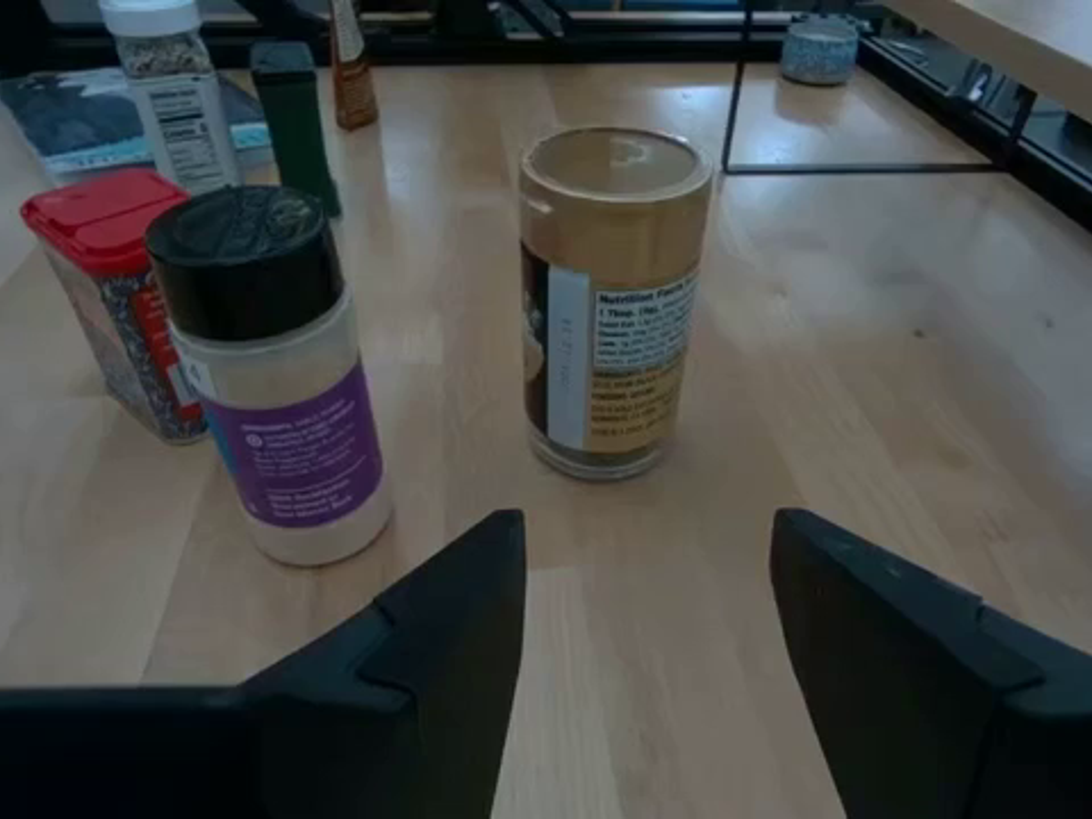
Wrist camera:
Give me the width of the gold-lidded tan jar, please. [centimeters]
Approx. 5.4 centimeters

How long would the gold-lidded tan jar be if I held it up to a ruler in centimeters?
Approx. 12.1 centimeters

